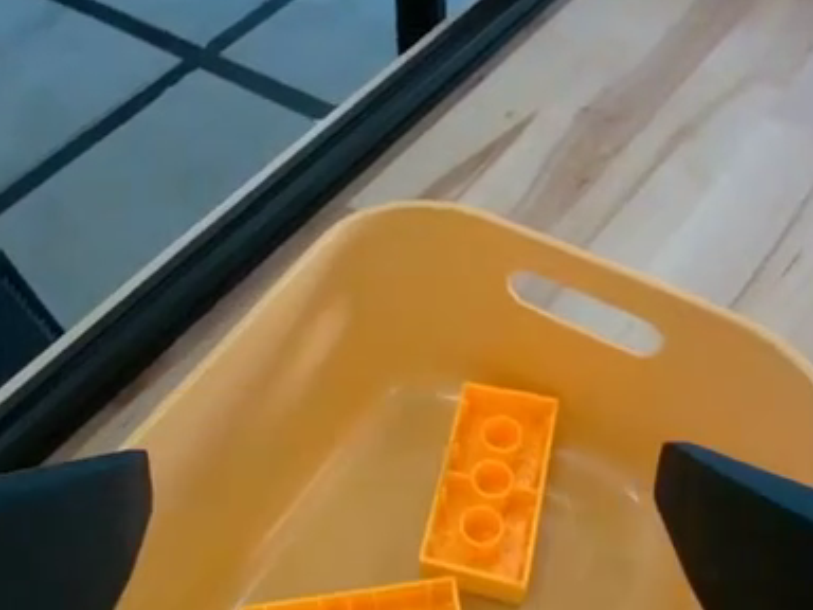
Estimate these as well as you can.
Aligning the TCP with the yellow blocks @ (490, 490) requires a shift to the right.
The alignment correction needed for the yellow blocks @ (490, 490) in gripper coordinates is 1.4 in to the right and 2.3 in down.
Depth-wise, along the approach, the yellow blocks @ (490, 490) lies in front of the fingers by 3.6 in.
